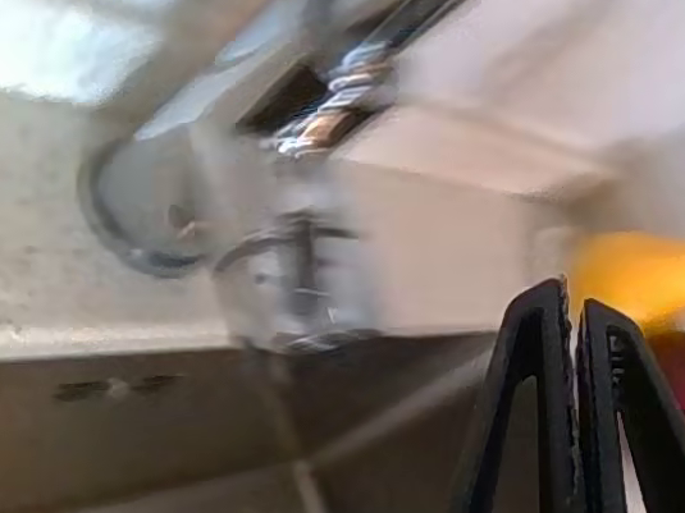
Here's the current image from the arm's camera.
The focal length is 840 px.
Q1. Now find how far the point at <359, 441> is from the point at <590, 65>. In inches, please.
A1. 11.7 inches

Q2. The point at <156, 55> or the point at <482, 289>: which one is nearer the camera?
A2. The point at <156, 55>

Q3. Estimate depth: the point at <82, 334>. In inches, please.
A3. 11.2 inches

